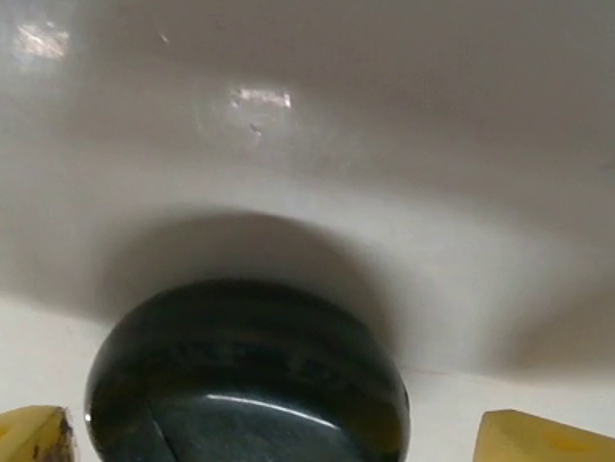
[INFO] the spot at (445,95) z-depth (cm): 7.2
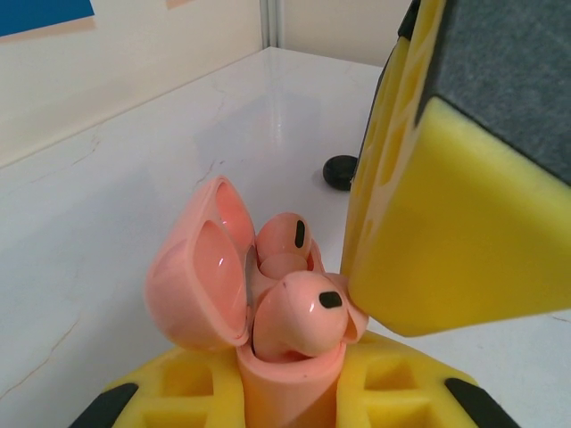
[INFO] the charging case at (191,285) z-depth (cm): 5.8
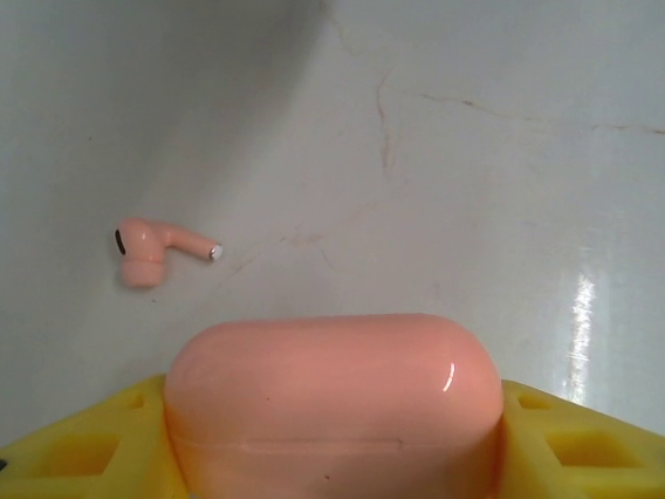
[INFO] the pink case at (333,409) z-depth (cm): 7.2
